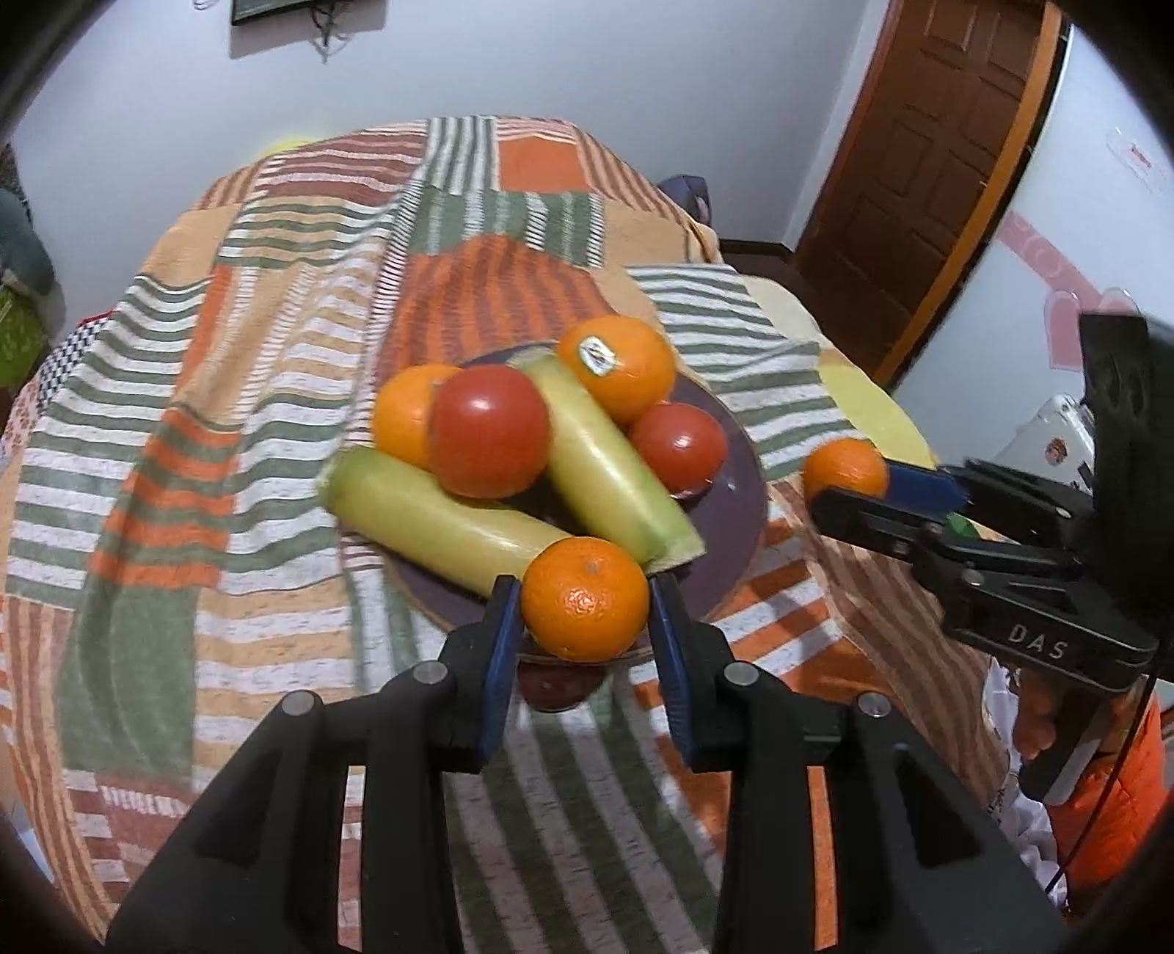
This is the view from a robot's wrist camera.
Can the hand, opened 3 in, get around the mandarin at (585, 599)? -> yes
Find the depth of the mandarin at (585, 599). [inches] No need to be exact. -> The depth is 4 in.
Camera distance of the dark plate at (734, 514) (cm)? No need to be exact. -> The dark plate at (734, 514) sits about 21 cm away.
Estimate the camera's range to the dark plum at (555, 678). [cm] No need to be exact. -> Around 15 cm.
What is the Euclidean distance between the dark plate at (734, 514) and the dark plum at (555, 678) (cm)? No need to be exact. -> I'd say 11 cm.
